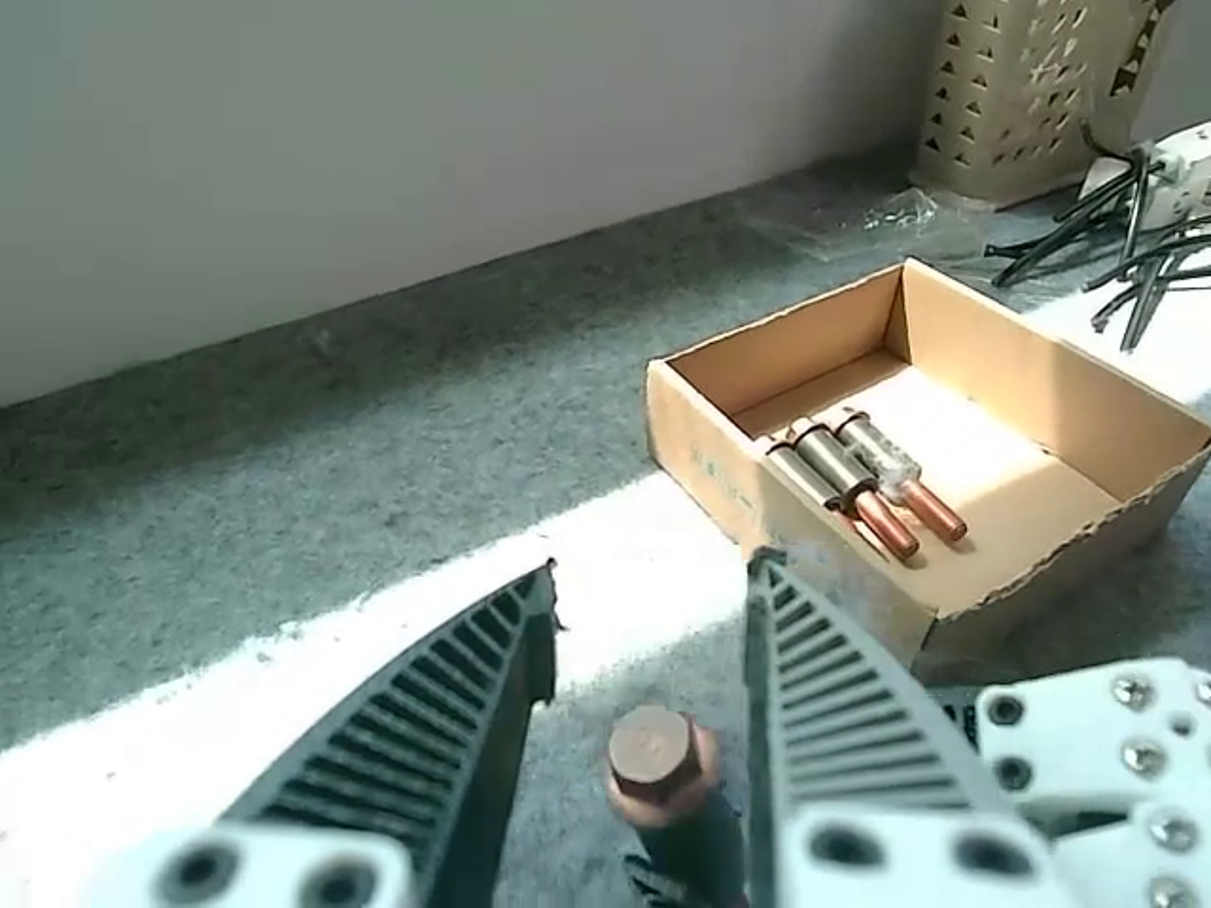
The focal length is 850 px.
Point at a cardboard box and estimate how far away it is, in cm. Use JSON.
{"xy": [1066, 462], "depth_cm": 36.4}
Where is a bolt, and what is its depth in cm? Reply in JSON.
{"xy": [1132, 691], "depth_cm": 11.7}
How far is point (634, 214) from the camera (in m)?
0.545
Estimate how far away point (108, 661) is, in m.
0.304
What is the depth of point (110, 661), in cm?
30.4
